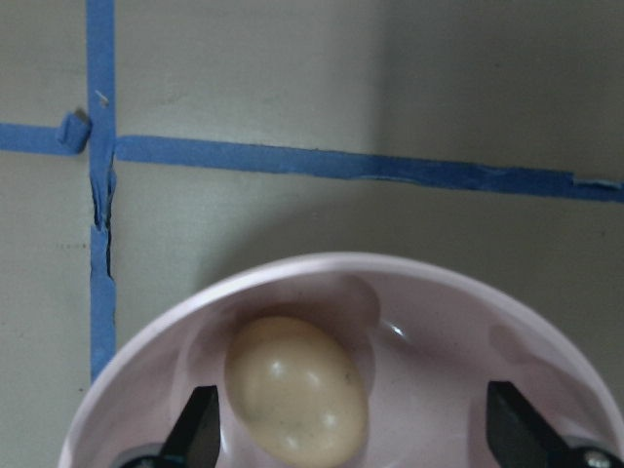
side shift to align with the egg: left 2 centimeters
